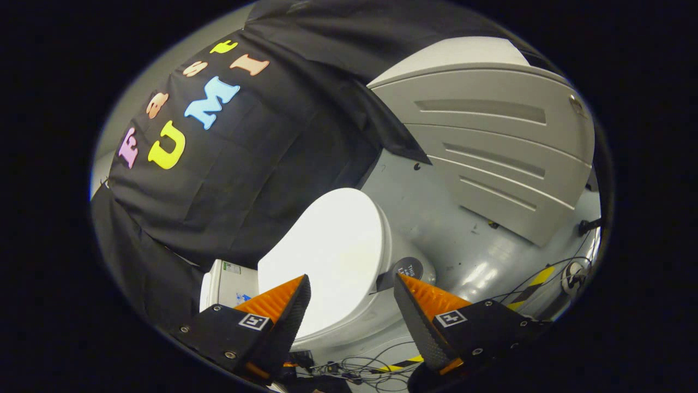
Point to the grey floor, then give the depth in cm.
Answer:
(436, 218), 64.9 cm

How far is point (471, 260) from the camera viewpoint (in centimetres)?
46.6

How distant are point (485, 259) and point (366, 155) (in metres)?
1.038

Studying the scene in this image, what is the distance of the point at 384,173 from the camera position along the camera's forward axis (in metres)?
1.038

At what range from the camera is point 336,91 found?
0.940 metres

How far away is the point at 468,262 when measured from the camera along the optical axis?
18.50 inches

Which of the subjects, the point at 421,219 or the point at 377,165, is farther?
the point at 377,165

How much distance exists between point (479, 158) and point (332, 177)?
96.4cm

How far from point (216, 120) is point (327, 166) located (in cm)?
83.3

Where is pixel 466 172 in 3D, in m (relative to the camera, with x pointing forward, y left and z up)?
(0.340, -0.252, 0.081)

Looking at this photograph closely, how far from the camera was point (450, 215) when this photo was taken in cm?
60.9

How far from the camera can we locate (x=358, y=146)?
1.171 m

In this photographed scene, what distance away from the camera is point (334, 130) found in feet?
3.511

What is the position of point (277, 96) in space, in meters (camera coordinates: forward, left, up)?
(0.853, 0.482, 0.767)

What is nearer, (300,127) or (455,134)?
(455,134)

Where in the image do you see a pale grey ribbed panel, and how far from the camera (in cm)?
(491, 142), 20.1 cm

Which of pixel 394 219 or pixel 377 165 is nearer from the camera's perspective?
pixel 394 219

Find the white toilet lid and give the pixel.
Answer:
(327,245)

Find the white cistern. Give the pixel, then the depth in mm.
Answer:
(223, 284), 357 mm

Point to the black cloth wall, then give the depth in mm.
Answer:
(245, 164), 898 mm

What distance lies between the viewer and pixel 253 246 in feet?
3.351

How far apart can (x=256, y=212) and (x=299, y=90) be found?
36.87 inches
